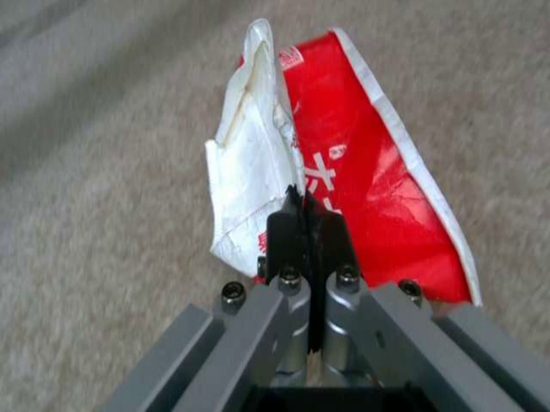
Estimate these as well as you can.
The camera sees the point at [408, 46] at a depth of 0.20 m.
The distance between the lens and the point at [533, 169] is 0.14 m.
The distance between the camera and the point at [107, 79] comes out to 0.25 m.
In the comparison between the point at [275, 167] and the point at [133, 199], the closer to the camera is the point at [275, 167].
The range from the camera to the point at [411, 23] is 0.21 m.
